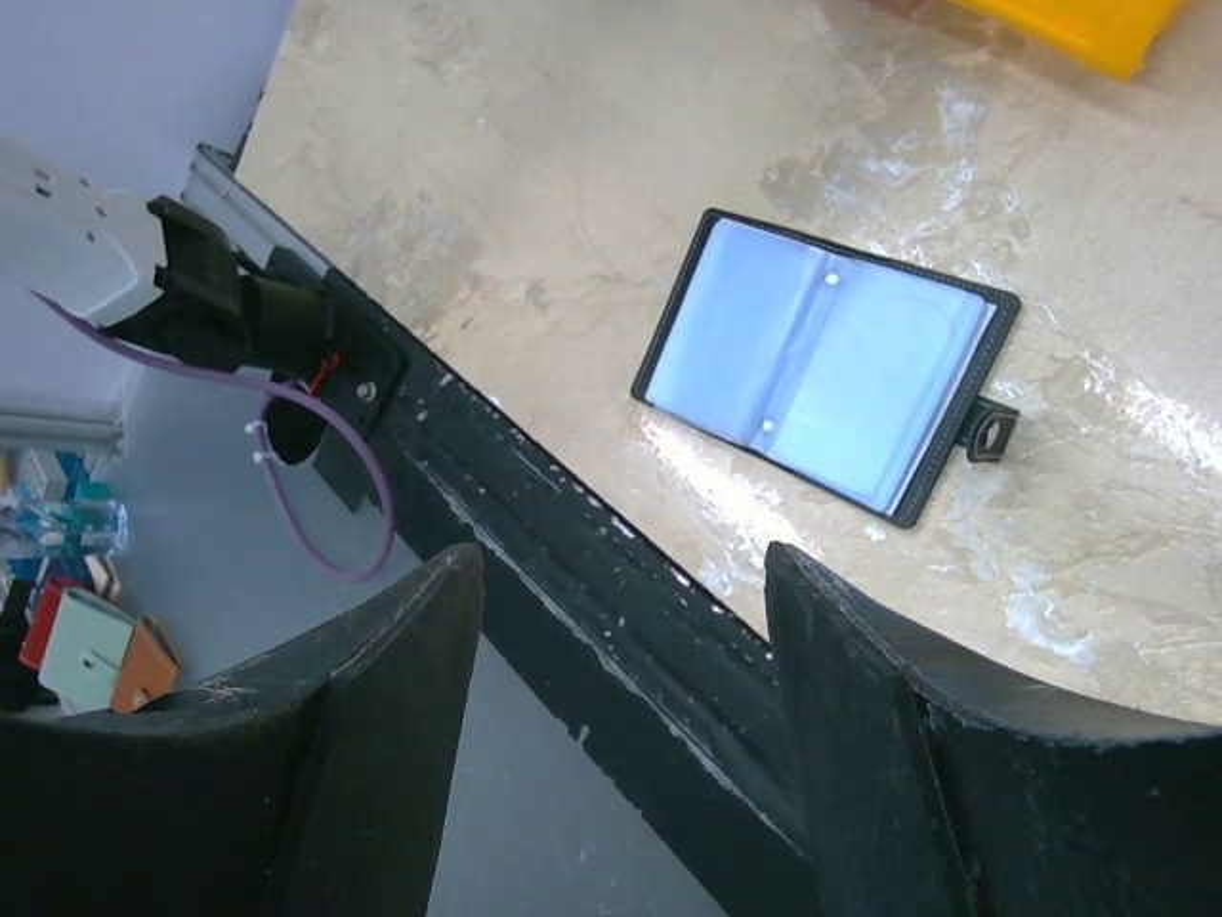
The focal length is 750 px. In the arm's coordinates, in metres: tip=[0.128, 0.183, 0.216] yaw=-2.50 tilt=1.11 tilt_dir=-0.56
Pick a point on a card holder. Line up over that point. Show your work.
Card holder: pixel (837, 362)
Spot straight below the gripper: (909, 559)
Offset right in the picture ≈ -0.025 m
Offset up in the picture ≈ 0.087 m
Picture right, in the arm's axes = (cos(yaw), sin(yaw)) = (cos(-2.50), sin(-2.50)) = (-0.801, -0.598)
Picture up, in the arm's axes = (-sin(yaw), cos(yaw)) = (0.598, -0.801)
Move = offset right * picture right + offset up * picture up = -0.025 * (-0.801, -0.598) + 0.087 * (0.598, -0.801) = (0.072, -0.055) m
Goal = tip + move = (0.128, 0.183) + (0.072, -0.055) = (0.200, 0.128) m
Length of the move = sqrt(0.072^2 + (-0.055)^2) = 0.091 m
Lined up to begin with (within 0.02 m)? 0.091 >= 0.02, so no
